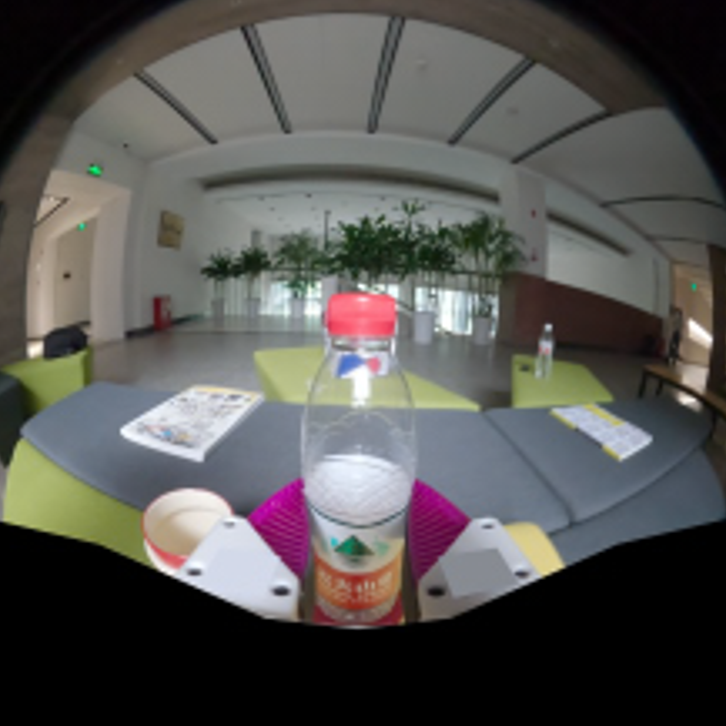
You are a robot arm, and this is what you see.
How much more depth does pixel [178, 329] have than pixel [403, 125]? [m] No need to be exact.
1.5
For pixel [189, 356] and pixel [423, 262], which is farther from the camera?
pixel [423, 262]
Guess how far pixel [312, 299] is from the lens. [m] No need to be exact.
6.0
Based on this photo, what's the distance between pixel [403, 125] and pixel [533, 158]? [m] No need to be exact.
2.1
